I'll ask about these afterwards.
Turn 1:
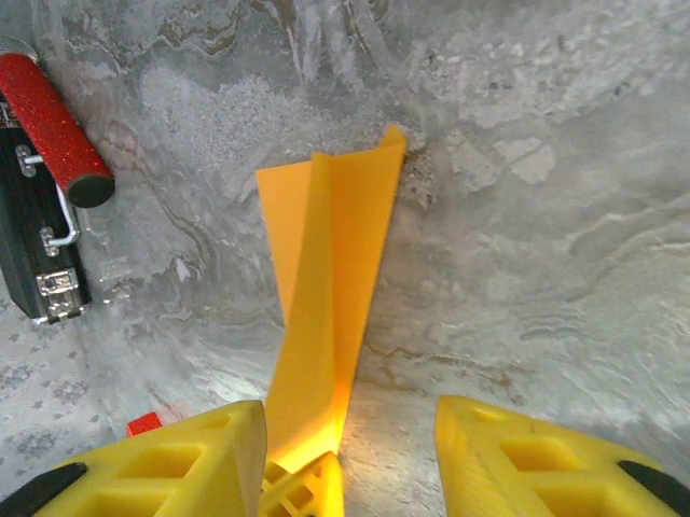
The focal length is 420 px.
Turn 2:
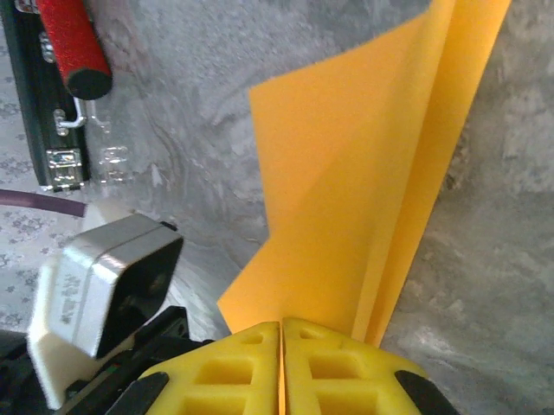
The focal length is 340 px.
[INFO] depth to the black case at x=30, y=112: 45 centimetres
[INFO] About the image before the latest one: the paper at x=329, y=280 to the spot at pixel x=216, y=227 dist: 11 centimetres
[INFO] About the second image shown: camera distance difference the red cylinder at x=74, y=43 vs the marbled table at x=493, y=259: 22 centimetres
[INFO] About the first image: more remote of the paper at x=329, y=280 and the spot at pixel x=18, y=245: the spot at pixel x=18, y=245
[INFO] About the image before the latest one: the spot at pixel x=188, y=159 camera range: 25 centimetres
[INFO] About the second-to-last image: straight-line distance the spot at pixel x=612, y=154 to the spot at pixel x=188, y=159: 23 centimetres
